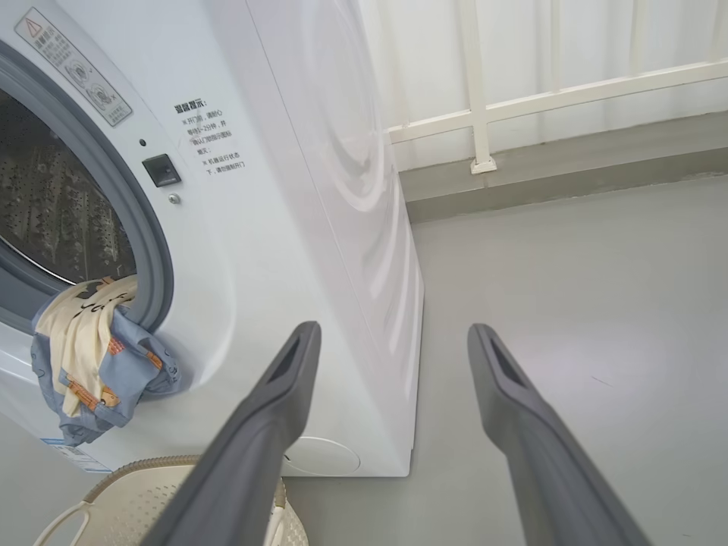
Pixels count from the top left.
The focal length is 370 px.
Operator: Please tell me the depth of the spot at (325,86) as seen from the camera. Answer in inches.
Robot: Looks like 13.3in.
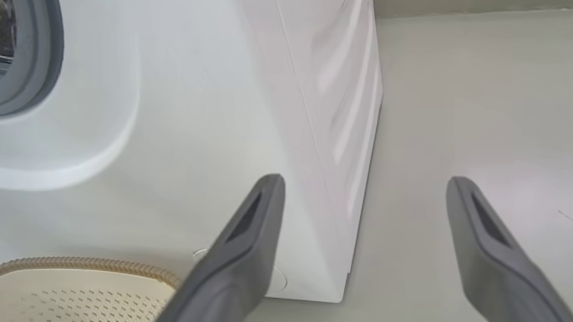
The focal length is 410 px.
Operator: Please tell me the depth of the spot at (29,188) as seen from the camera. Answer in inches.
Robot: Looks like 17.4in.
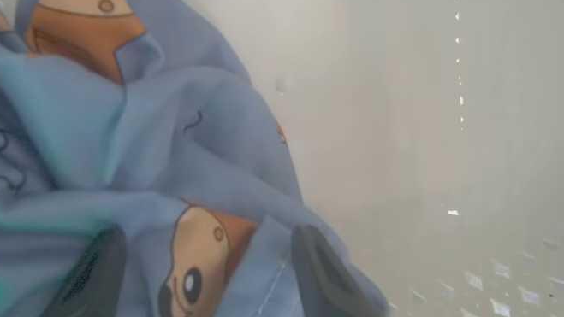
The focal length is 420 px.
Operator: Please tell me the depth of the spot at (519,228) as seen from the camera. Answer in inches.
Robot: Looks like 6.7in.
